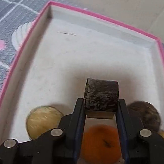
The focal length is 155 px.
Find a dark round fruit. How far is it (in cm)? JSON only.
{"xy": [145, 115], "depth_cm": 15.2}
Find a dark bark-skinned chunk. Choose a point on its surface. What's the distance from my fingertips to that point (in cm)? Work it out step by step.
Where the fingertips would meet: at (99, 102), depth ≈ 13.1 cm
Dark bark-skinned chunk: at (101, 96), depth ≈ 10.9 cm
Forward = object depth − fingertip depth = 10.9 − 13.1 = -2.2 cm
Right of the fingertips ≈ 0.1 cm
Down from the fingertips ≈ -1.1 cm
Straight-line distance = √(forward² + right² + down²) = √((-2.2)² + 0.1² + (-1.1)²) = 2.5 cm
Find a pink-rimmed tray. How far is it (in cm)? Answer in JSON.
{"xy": [161, 50], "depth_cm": 23.5}
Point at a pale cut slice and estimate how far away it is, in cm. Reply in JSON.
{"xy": [43, 121], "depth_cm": 11.4}
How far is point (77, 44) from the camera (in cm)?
21.4
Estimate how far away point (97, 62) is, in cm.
20.8
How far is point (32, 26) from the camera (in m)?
0.165
